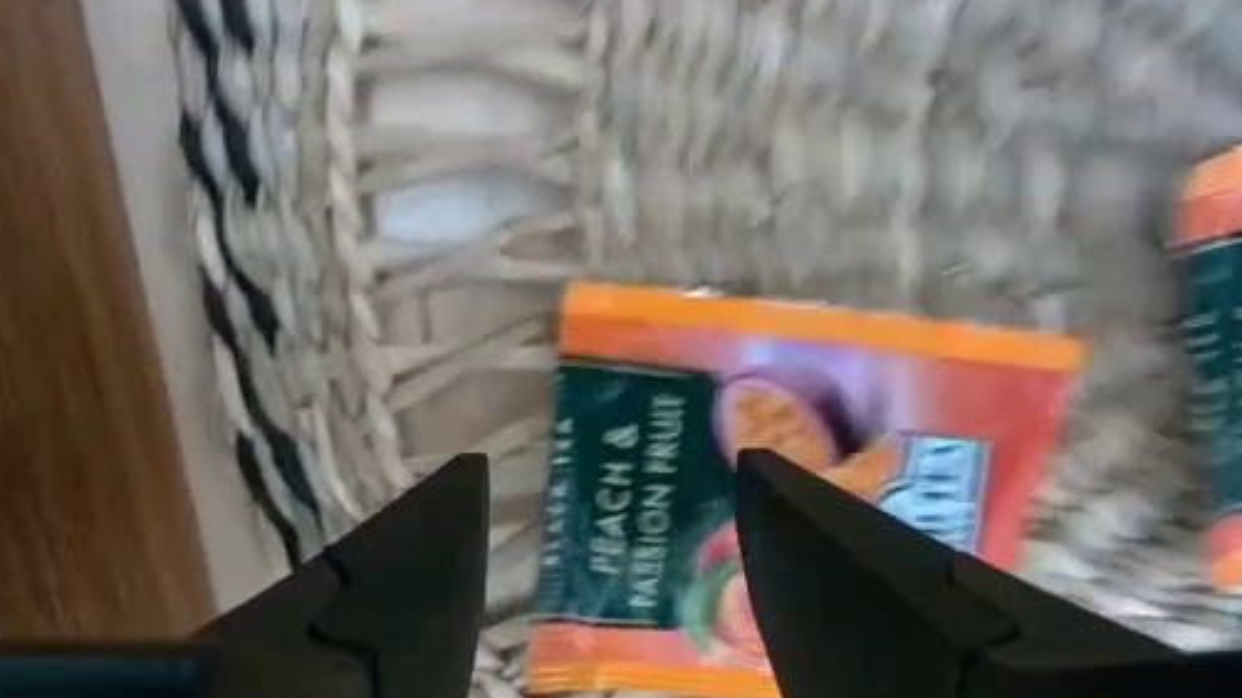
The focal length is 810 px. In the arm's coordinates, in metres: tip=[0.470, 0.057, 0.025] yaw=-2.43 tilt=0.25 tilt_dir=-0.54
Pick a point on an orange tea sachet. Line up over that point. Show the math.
Orange tea sachet: pixel (654, 478)
Where the gripper would land: (618, 465)
Error right in the image ~ 0.005 m
Error up in the image ~ -0.002 m
Image right, in the arm's axes = (cos(yaw), sin(yaw)) = (cos(-2.43), sin(-2.43)) = (-0.757, -0.653)
Image up, in the arm's axes = (-sin(yaw), cos(yaw)) = (0.653, -0.757)
Move = error right * image right + error up * image up = 0.005 * (-0.757, -0.653) + (-0.002) * (0.653, -0.757) = (-0.005, -0.002) m
Target = tip + move = (0.470, 0.057) + (-0.005, -0.002) = (0.465, 0.055) m
Length of the move = sqrt((-0.005)**2 + (-0.002)**2) = 0.005 m
Lined up to begin with (within 0.02 m)? 0.005 < 0.02, so yes
